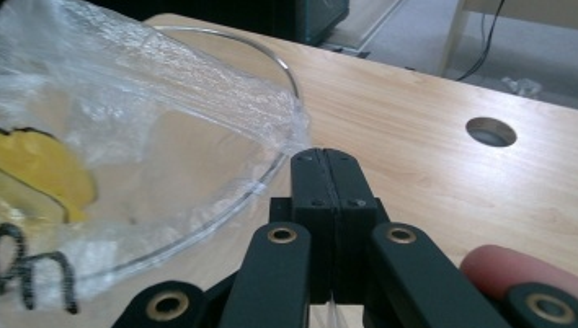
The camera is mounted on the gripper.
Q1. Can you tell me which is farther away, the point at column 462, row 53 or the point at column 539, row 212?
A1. the point at column 462, row 53

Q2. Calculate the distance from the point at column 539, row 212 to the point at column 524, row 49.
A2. 1.91 m

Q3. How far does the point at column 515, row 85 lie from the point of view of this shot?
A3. 1.57 m

